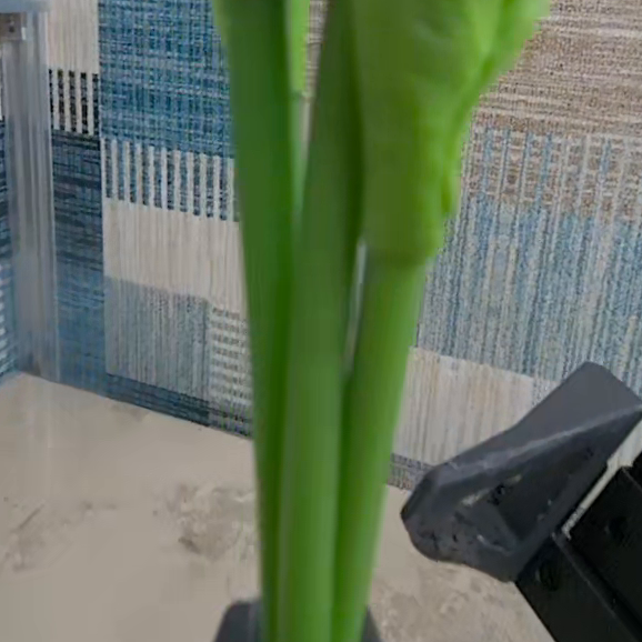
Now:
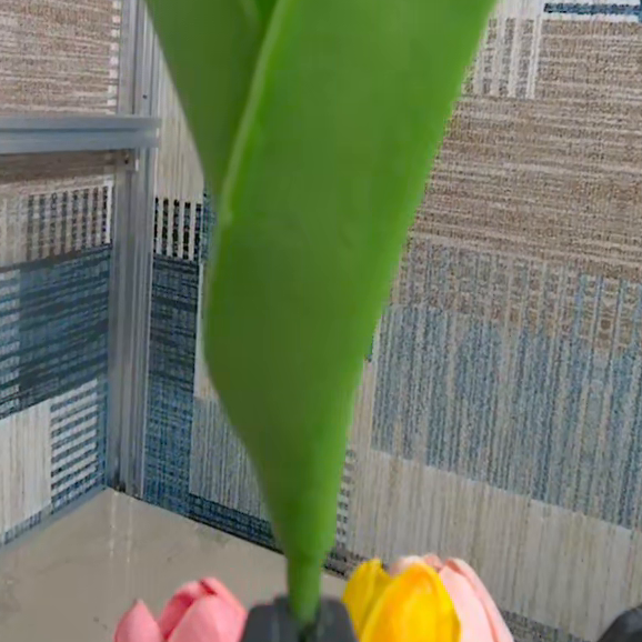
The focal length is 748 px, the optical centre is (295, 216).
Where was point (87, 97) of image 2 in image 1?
out of view
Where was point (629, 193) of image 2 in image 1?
[536, 42]
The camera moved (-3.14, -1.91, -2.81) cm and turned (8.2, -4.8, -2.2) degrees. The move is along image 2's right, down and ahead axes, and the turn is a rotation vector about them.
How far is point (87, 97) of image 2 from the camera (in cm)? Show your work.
Match in image 1: out of view, so can't triangulate
Depth by eye ≈ 77.4 cm
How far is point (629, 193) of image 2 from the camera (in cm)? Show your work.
Match in image 1: (536, 42)
Lens distortion: small, but non-square pixels can throw off triangulation
Depth by eye ≈ 61.3 cm
